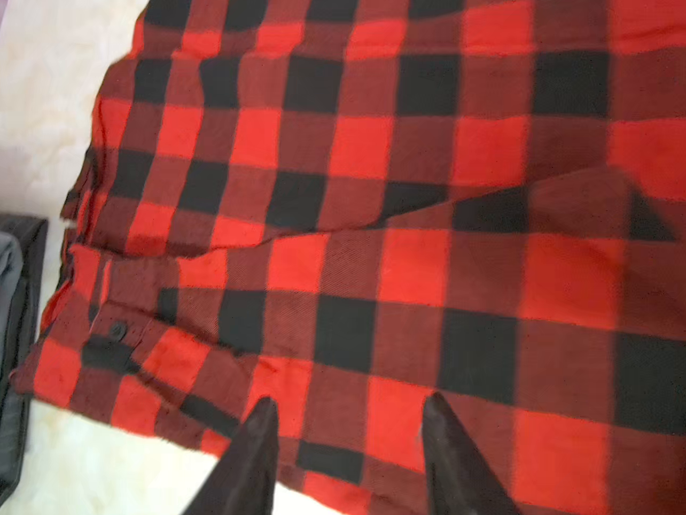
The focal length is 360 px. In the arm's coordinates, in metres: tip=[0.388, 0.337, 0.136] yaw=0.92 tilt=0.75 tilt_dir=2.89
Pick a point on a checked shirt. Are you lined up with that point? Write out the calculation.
Checked shirt: pixel (390, 168)
Spot straight below the gripper: (411, 352)
Offset right in the image ~ -0.011 m
Offset up in the image ~ 0.104 m
Image right, in the arm's axes = (cos(yaw), sin(yaw)) = (cos(0.92), sin(0.92)) = (0.606, 0.796)
Image up, in the arm's axes = (-sin(yaw), cos(yaw)) = (-0.796, 0.606)
Move = offset right * image right + offset up * image up = -0.011 * (0.606, 0.796) + 0.104 * (-0.796, 0.606) = (-0.089, 0.054) m
New position = tip + move = (0.388, 0.337) + (-0.089, 0.054) = (0.299, 0.391) m
Length of the move = sqrt((-0.089)**2 + 0.054**2) = 0.104 m
Lined up (within 0.02 m)? 0.104 >= 0.02, so no
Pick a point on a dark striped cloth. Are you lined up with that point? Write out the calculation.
Dark striped cloth: pixel (13, 334)
Spot straight below the gripper: (411, 352)
Offset right in the image ~ -0.330 m
Offset up in the image ~ 0.001 m
Image right, in the arm's axes = (cos(yaw), sin(yaw)) = (cos(0.92), sin(0.92)) = (0.606, 0.796)
Image up, in the arm's axes = (-sin(yaw), cos(yaw)) = (-0.796, 0.606)
Move = offset right * image right + offset up * image up = -0.330 * (0.606, 0.796) + 0.001 * (-0.796, 0.606) = (-0.201, -0.262) m
New position = tip + move = (0.388, 0.337) + (-0.201, -0.262) = (0.187, 0.075) m
Length of the move = sqrt((-0.201)**2 + (-0.262)**2) = 0.330 m
Lined up (within 0.02 m)? 0.330 >= 0.02, so no
